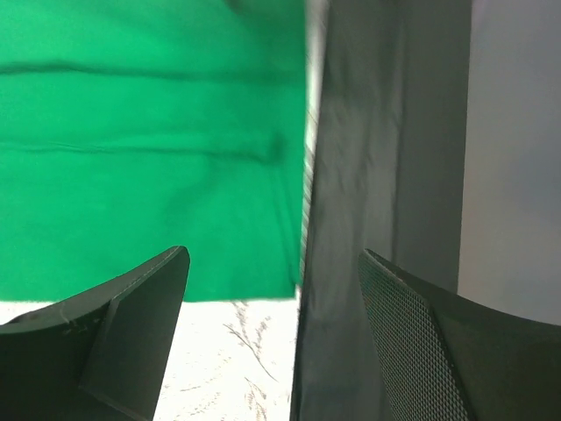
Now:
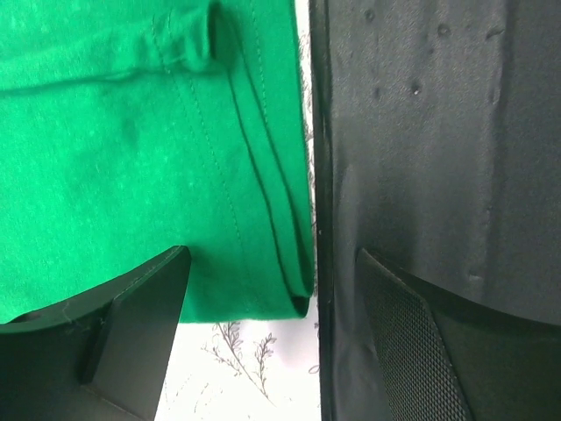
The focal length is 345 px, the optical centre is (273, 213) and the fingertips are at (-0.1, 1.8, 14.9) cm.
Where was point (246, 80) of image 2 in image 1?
[280, 168]
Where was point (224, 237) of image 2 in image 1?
[254, 247]
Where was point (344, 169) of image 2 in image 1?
[323, 220]
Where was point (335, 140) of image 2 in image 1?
[319, 204]
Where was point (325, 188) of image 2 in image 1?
[312, 229]
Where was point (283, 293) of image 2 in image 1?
[286, 282]
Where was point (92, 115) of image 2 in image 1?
[191, 171]
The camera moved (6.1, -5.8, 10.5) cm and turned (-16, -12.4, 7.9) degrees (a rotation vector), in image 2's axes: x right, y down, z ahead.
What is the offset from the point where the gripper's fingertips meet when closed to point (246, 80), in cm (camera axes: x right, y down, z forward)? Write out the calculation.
Same point in image 1: (280, 168)
Lens distortion: small
Without the rotation = (280, 168) rotated by (16, 12.4, -7.9) degrees = (346, 54)
Disparity in x = 346 - 246 = 100 px
Pixels from centre = 346 - 273 = 73 px
Depth = (focal length × move right - pixels from centre × move ahead) / disparity = (345 × 6.1 - 73 × 10.5) / 100 = (2104.5 - 766.5) / 100 = 1338 / 100 = 13.4 cm
Right of the camera = (x - centre x) × depth / focal length = (246 - 273) × 13.4 / 345 = -1.0 cm
Down from the camera = (y - centre y) × depth / focal length = (80 - 213) × 13.4 / 345 = -5.2 cm
Offset = (right, down, depth) - fingertips = (-1.0, -5.2, 13.4) - (-0.1, 1.8, 14.9) = (-0.9, -7.0, -1.5) cm
Would the fingertips close on that exact spot? no
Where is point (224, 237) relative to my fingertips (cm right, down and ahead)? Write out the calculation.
Same point in image 1: (254, 247)
Lens distortion: small
Without the rotation = (254, 247) rotated by (16, 12.4, -7.9) degrees = (328, 147)
Disparity in x = 328 - 224 = 104 px
Pixels from centre = 328 - 273 = 55 px
Depth = (focal length × move right - pixels from centre × move ahead) / disparity = (345 × 6.1 - 55 × 10.5) / 104 = (2104.5 - 577.5) / 104 = 1527 / 104 = 14.7 cm
Right of the camera = (x - centre x) × depth / focal length = (224 - 273) × 14.7 / 345 = -2.1 cm
Down from the camera = (y - centre y) × depth / focal length = (237 - 213) × 14.7 / 345 = 1.0 cm
Offset = (right, down, depth) - fingertips = (-2.1, 1.0, 14.7) - (-0.1, 1.8, 14.9) = (-2.0, -0.8, -0.2) cm
Would the fingertips close on that exact spot? yes
